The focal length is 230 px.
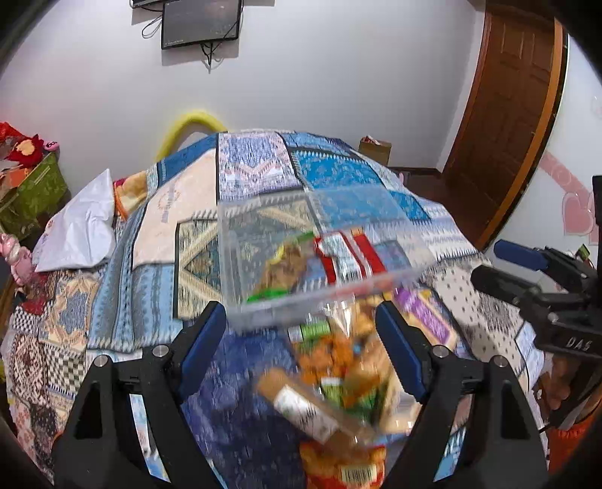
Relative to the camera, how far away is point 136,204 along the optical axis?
562 mm

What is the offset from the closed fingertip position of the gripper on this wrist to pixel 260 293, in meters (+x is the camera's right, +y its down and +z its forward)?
(-0.049, 0.025, 0.133)

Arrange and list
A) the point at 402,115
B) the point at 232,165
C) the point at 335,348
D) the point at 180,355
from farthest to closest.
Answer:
the point at 402,115
the point at 232,165
the point at 335,348
the point at 180,355

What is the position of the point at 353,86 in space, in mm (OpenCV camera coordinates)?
(327, -1004, 1210)

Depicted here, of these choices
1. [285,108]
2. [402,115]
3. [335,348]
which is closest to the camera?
[335,348]

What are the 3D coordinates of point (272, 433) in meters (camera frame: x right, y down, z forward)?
(-0.029, 0.188, 0.170)

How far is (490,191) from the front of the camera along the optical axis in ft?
4.66

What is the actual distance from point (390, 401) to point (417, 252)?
0.20 m

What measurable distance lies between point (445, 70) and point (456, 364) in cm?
212.0

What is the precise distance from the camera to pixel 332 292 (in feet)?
0.75

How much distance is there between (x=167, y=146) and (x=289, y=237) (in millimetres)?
1195

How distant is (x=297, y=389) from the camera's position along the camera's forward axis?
17.9cm

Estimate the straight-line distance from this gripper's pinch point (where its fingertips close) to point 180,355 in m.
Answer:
0.08

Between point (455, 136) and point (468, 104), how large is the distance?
36.9cm

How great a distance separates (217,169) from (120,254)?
0.891 ft

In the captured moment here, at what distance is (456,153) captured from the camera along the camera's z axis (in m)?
1.68

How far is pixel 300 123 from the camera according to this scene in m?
1.32

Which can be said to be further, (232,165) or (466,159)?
(466,159)

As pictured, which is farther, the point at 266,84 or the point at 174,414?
the point at 266,84

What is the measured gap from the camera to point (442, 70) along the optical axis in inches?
46.56

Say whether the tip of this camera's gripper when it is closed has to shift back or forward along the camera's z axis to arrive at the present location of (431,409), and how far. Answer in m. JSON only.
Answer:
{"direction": "back", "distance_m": 0.085}

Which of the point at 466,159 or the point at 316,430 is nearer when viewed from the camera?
the point at 316,430

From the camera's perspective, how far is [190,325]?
26.4 centimetres

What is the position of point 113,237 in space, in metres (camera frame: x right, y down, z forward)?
(-0.598, -0.019, 0.554)

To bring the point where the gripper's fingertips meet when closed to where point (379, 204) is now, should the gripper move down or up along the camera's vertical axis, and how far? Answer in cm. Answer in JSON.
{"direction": "up", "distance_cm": 9.9}

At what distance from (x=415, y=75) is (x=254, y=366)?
1.90m

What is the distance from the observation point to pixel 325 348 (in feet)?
0.70
